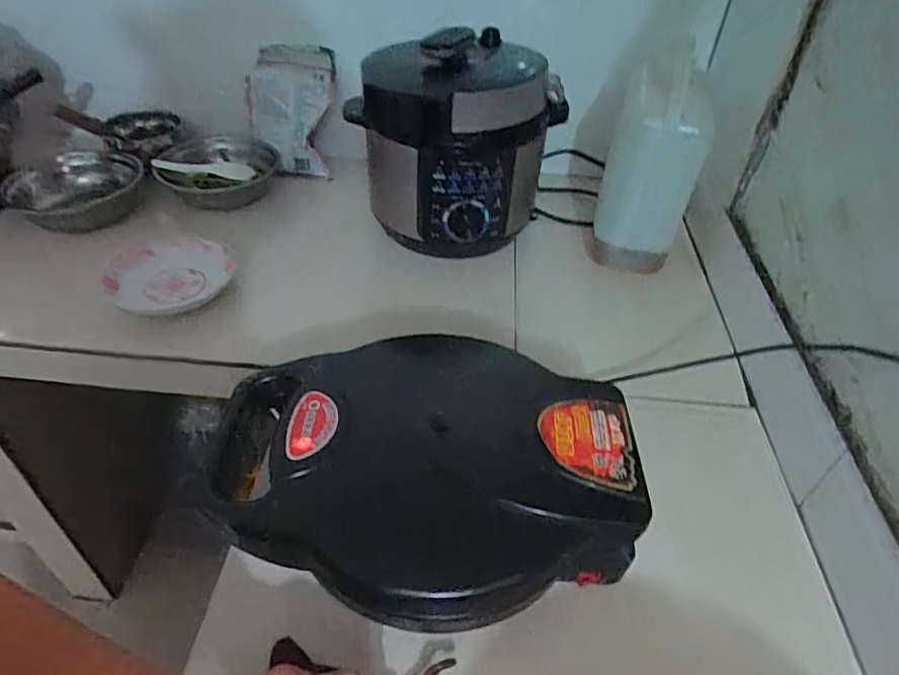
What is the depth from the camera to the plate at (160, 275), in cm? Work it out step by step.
Opposite edges: (102, 287), (235, 267)
Real size across the view ≈ 19.3 cm
Apparent size = √((235 − 102)² + (287 − 267)²) = 134 px
Focal length ≈ 590 px
Distance = focal length × real size ÷ apparent size = 590 × 19.3 ÷ 134 = 85.0 cm
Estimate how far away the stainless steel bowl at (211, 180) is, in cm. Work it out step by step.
Opposite edges: (151, 165), (277, 173)
Real size across the view ≈ 21.7 cm
Apparent size = √((277 − 151)² + (173 − 165)²) = 126 px
Distance = focal length × real size ÷ apparent size = 590 × 21.7 ÷ 126 = 101.6 cm
